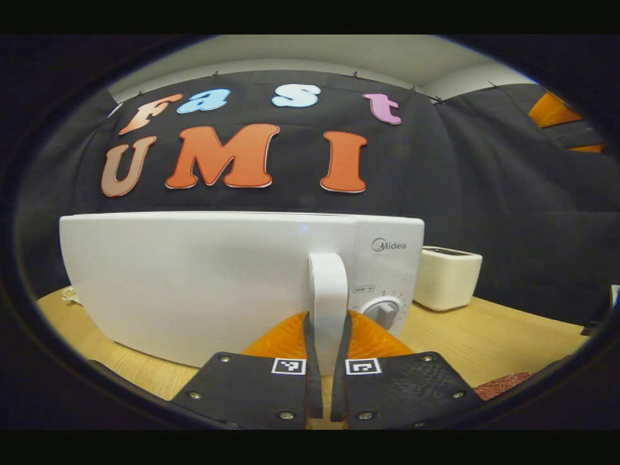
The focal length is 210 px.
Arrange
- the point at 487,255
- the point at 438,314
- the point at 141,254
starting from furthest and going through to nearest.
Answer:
1. the point at 487,255
2. the point at 438,314
3. the point at 141,254

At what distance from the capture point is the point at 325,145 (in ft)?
2.197

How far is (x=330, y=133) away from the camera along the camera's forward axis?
25.97 inches

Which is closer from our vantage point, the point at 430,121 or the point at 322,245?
the point at 322,245

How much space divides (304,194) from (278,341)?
2.003 ft

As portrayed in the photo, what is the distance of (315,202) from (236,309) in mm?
574

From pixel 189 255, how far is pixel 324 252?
0.312 ft

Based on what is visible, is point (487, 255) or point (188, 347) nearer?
point (188, 347)

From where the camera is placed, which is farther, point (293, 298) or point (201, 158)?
point (201, 158)

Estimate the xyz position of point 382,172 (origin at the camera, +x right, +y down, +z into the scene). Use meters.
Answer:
(0.269, -0.258, 0.709)

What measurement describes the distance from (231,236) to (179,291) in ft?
0.220

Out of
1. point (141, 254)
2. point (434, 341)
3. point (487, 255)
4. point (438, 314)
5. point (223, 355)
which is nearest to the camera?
point (223, 355)

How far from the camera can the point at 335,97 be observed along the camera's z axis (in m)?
0.659

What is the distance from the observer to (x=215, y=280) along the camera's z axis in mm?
131

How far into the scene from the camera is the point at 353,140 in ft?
2.223

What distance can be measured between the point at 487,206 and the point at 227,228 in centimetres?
84.6

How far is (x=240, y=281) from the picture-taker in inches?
5.26

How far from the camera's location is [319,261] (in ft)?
0.420

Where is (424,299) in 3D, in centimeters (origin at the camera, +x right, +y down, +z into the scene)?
(23.6, 15.8, 35.9)

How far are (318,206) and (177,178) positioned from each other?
0.509 meters

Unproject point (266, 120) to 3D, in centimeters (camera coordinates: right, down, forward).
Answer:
(-16.0, -45.6, 63.0)

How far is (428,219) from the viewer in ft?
2.198

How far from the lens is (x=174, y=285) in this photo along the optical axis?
128mm
